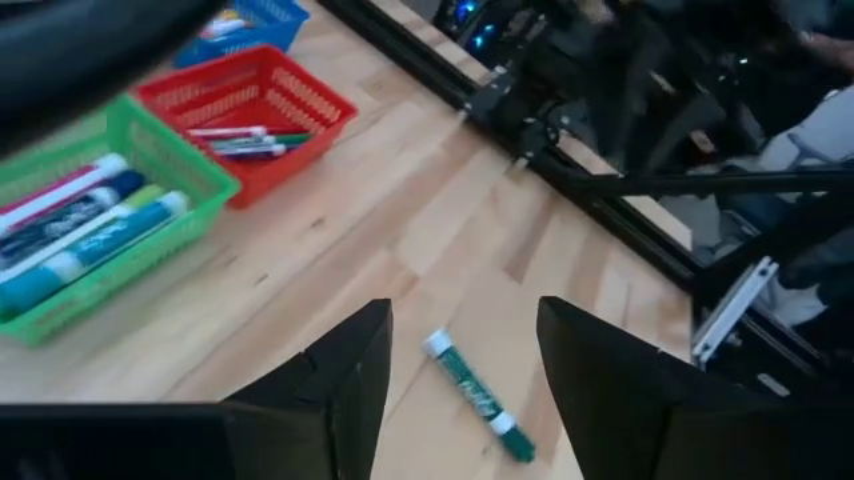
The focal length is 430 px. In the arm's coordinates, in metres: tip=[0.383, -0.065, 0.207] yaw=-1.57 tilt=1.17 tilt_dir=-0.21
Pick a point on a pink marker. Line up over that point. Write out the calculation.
Pink marker: pixel (70, 187)
Spot straight below the gripper: below the image
Error right in the image ≈ -0.187 m
Error up in the image ≈ 0.160 m
Image right, in the arm's axes = (cos(yaw), sin(yaw)) = (cos(-1.57), sin(-1.57)) = (0.001, -1.000)
Image up, in the arm's axes = (-sin(yaw), cos(yaw)) = (1.000, 0.001)
Move = error right × image right + error up × image up = -0.187 × (0.001, -1.000) + 0.160 × (1.000, 0.001) = (0.160, 0.187) m
Goal = tip + move = (0.383, -0.065) + (0.160, 0.187) = (0.543, 0.122) m
Length of the move = √(0.160² + 0.187²) = 0.246 m
Lined up before moving (within 0.02 m)? 0.246 ≥ 0.02, so no
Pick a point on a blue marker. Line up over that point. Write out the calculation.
Blue marker: pixel (36, 284)
Spot straight below the gripper: below the image
Error right in the image ≈ -0.160 m
Error up in the image ≈ 0.078 m
Image right, in the arm's axes = (cos(yaw), sin(yaw)) = (cos(-1.57), sin(-1.57)) = (0.001, -1.000)
Image up, in the arm's axes = (-sin(yaw), cos(yaw)) = (1.000, 0.001)
Move = error right × image right + error up × image up = -0.160 × (0.001, -1.000) + 0.078 × (1.000, 0.001) = (0.078, 0.160) m
Goal = tip + move = (0.383, -0.065) + (0.078, 0.160) = (0.461, 0.095) m
Length of the move = √(0.078² + 0.160²) = 0.178 m
Lined up before moving (within 0.02 m)? 0.178 ≥ 0.02, so no
